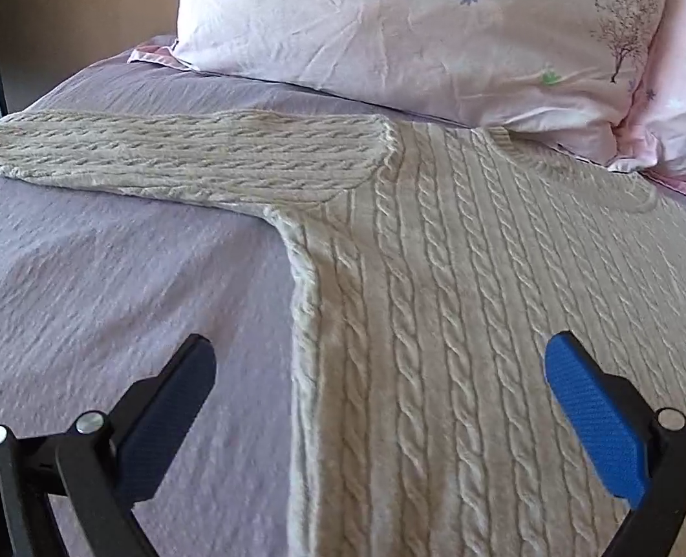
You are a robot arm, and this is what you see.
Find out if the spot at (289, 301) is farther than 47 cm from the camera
No.
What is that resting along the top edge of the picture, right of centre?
It is a pale pink pillow with a printed pattern.
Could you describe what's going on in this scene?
A cream cable-knit sweater is spread out on a bed with a lilac cover, one sleeve stretched out to the left. Pale pink patterned pillows sit behind it. Two black gripper fingers with blue pads reach in from the lower corners.
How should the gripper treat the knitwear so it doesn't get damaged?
Grip gently, without snagging or stretching it.
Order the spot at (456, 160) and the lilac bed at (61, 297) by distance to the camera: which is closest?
The lilac bed at (61, 297).
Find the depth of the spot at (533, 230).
26.3 cm.
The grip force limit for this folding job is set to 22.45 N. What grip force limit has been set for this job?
The grip force limit is set to 22.45 N.
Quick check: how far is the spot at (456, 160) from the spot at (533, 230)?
9.2 cm.
